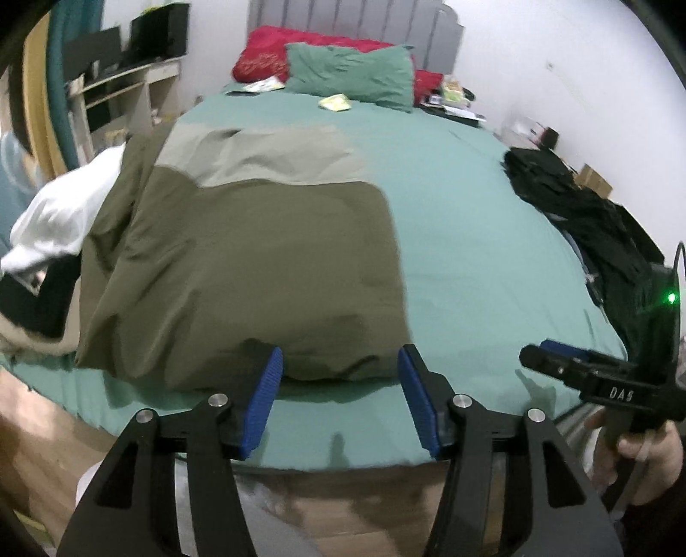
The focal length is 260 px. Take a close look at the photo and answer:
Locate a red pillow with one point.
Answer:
[274,51]

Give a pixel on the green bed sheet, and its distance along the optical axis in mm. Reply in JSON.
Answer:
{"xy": [471, 256], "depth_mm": 362}

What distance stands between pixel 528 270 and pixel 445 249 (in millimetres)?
171

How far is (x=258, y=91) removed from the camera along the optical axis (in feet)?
3.159

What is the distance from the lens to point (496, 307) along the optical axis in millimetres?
302

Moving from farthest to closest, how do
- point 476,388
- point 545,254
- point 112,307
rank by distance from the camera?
point 545,254
point 476,388
point 112,307

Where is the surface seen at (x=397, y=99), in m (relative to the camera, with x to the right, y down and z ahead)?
(0.253, -0.787, 0.944)

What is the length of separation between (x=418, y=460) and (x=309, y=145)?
0.336 metres

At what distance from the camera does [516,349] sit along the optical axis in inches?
10.32

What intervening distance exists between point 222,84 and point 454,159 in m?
1.701

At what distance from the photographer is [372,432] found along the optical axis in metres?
0.190

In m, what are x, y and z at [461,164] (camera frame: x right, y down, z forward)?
(0.345, -0.323, 0.638)

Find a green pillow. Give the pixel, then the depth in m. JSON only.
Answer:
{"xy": [352, 72], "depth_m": 0.904}

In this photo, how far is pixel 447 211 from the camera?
1.427 ft

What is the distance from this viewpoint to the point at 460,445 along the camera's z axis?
5.4 centimetres

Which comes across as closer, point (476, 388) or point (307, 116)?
point (476, 388)

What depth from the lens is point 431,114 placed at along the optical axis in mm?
1082

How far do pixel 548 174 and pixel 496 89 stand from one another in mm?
1572

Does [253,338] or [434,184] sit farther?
[434,184]

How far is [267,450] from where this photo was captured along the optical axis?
0.550 ft
